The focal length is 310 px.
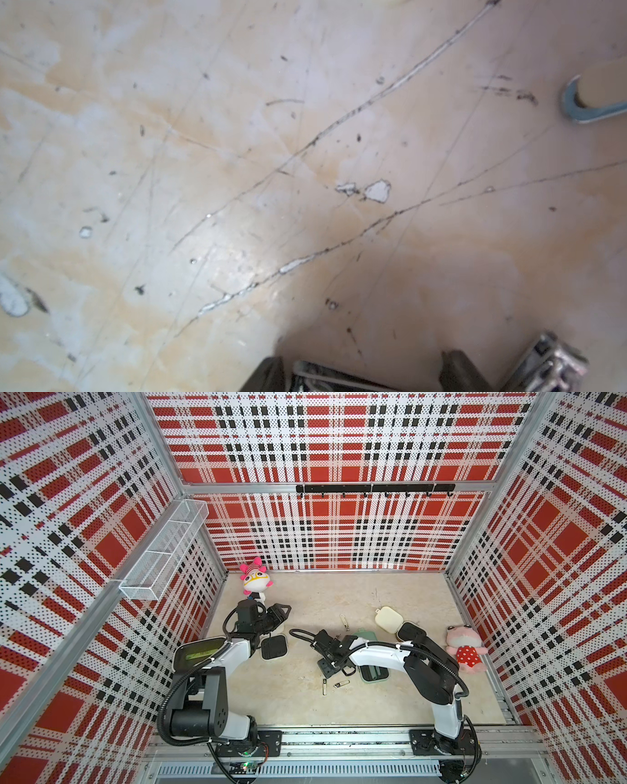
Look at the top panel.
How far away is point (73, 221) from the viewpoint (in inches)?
4.03

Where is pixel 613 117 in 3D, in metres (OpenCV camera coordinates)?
(0.086, -0.021, 0.077)

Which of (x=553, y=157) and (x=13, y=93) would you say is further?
(x=13, y=93)

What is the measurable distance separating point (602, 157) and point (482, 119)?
0.037 m

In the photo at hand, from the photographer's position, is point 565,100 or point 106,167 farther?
point 106,167

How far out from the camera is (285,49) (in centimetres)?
8.8

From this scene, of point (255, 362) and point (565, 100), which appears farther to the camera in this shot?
point (255, 362)

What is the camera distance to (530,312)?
3.36 inches

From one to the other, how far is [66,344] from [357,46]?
123 millimetres

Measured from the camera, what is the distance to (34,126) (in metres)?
0.101

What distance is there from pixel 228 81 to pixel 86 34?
40mm

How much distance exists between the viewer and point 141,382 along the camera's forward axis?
105 mm

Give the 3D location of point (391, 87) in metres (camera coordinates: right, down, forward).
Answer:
(0.023, -0.028, 0.085)

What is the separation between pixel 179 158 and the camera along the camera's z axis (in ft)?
0.314

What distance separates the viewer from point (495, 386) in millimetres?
89

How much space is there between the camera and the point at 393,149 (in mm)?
87

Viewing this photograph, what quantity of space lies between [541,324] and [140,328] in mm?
125

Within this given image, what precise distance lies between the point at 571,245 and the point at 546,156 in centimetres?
2.7

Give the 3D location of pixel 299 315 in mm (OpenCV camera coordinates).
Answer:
(-3, 35, 96)

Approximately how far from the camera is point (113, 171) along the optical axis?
99 mm

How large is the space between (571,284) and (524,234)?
0.021 m
